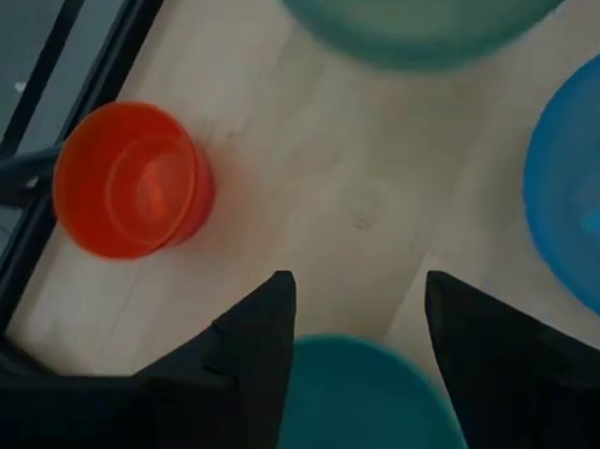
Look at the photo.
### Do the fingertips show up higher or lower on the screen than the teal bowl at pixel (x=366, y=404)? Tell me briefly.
In the image, the fingertips appear higher than the teal bowl at pixel (x=366, y=404).

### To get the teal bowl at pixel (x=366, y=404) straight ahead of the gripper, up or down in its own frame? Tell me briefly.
The gripper should go down.

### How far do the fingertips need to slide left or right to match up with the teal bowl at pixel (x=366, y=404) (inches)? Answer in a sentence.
The side offset from the fingertips to the teal bowl at pixel (x=366, y=404) works out to 0.6 in to the right.

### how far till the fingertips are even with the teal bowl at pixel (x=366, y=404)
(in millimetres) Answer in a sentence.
Moving straight along its axis, the tool tip reaches the level of the teal bowl at pixel (x=366, y=404) after 131 mm.

